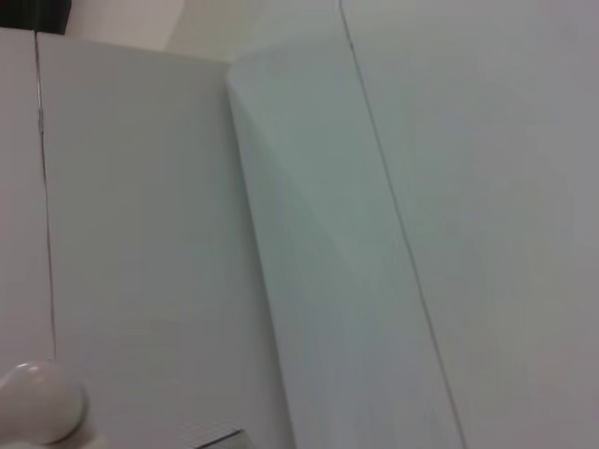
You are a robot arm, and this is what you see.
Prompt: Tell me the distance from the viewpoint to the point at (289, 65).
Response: Roughly 96.1 centimeters

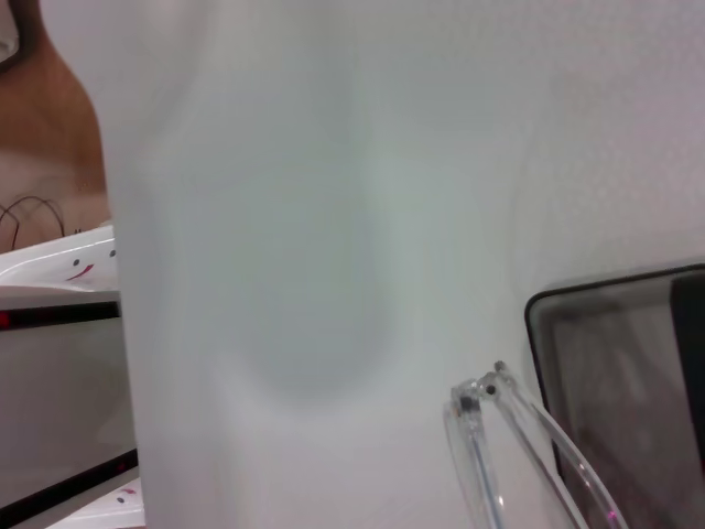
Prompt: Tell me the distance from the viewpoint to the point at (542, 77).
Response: Roughly 24.9 centimeters

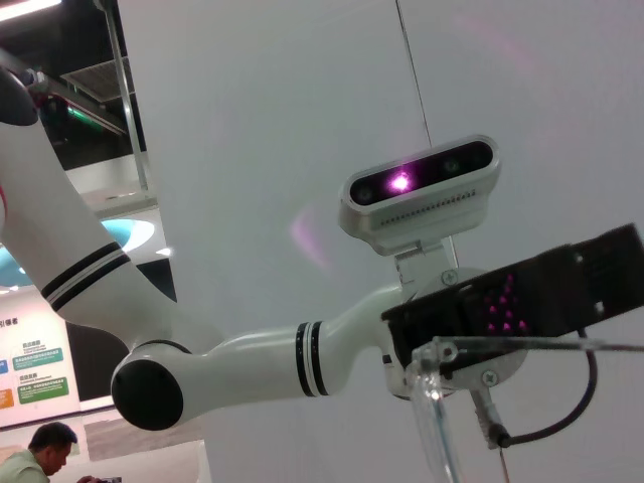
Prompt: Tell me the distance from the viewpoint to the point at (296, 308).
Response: Roughly 82.6 centimeters

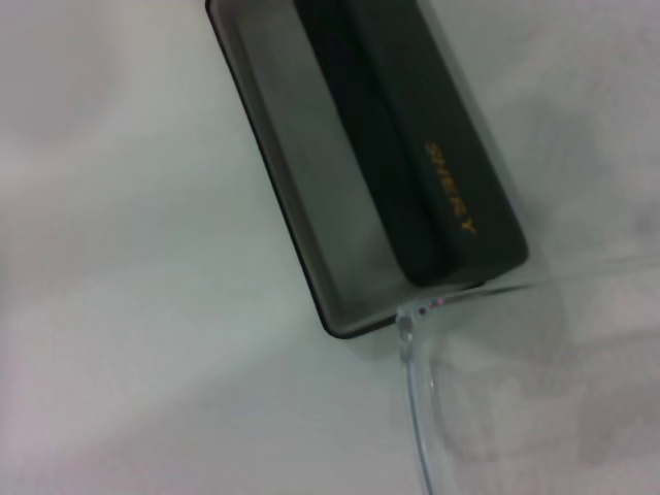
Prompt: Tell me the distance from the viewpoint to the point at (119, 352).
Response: Roughly 26.2 centimeters

